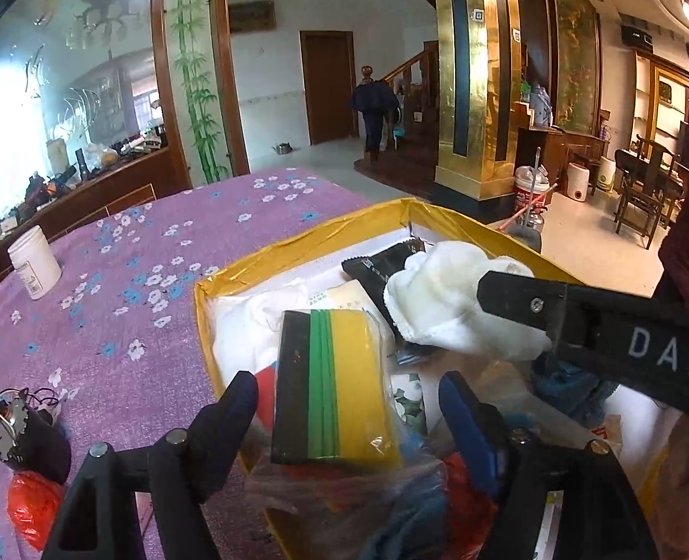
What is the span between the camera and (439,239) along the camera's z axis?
0.287m

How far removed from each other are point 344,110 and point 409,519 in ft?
17.536

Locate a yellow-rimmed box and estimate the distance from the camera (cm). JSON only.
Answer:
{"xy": [302, 246], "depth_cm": 26.2}

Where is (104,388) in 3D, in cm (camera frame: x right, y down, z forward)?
(-20.8, 9.0, 18.0)

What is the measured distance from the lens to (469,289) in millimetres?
145

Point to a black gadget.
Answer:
(26,434)

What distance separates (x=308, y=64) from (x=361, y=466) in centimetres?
513.8

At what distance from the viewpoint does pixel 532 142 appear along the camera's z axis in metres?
1.790

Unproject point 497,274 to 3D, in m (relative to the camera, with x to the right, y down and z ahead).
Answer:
(0.066, -0.003, 0.116)

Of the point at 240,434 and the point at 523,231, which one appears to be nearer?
the point at 240,434

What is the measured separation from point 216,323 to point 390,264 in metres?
0.133

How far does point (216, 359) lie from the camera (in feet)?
0.520

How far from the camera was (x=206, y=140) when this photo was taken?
1.099 metres

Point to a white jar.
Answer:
[34, 263]

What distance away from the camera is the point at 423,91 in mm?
2959

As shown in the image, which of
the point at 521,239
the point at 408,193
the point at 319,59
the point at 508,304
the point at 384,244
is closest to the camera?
the point at 508,304

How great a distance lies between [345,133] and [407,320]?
17.263 ft

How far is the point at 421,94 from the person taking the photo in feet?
9.818

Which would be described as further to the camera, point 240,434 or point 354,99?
point 354,99

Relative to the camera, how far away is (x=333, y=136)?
4671mm

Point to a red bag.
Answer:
(31, 507)
